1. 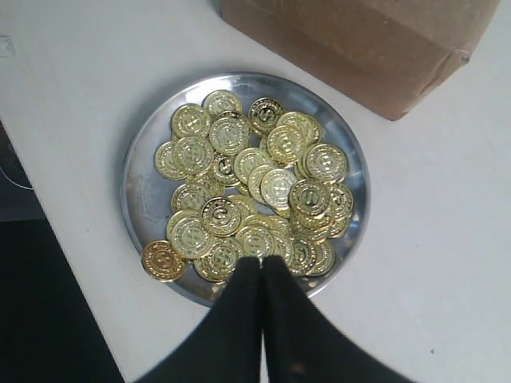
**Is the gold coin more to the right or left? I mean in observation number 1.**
left

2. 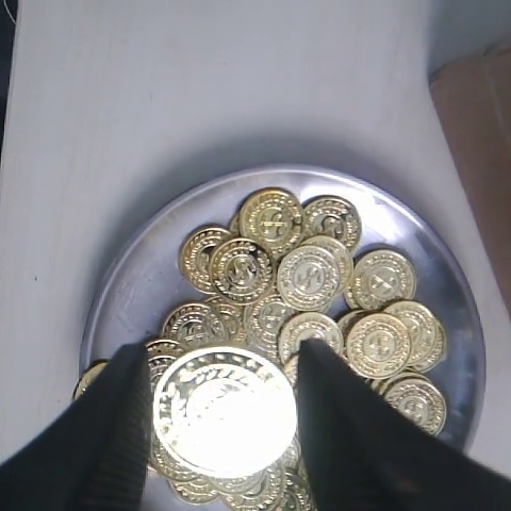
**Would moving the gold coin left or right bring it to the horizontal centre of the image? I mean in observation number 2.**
left

